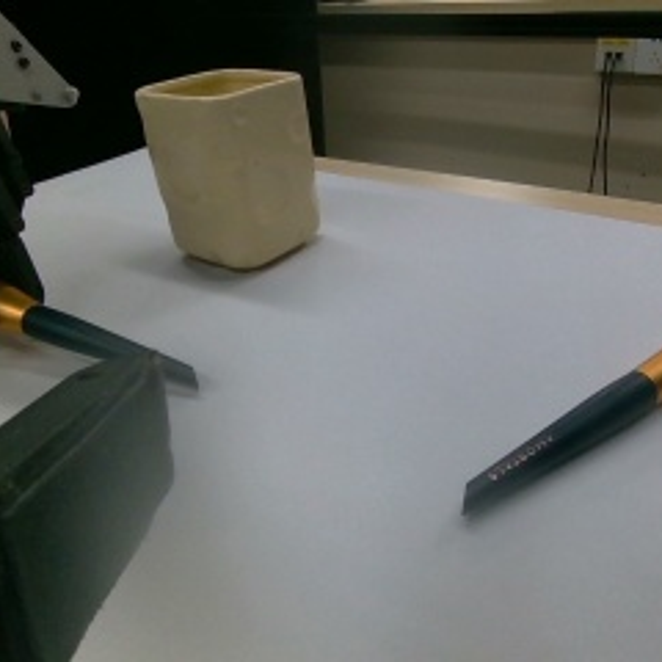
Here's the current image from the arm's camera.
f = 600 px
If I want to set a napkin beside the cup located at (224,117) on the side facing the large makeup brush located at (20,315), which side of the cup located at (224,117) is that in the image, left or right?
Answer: left
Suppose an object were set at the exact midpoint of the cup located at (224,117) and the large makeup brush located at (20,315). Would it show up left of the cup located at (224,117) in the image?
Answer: yes
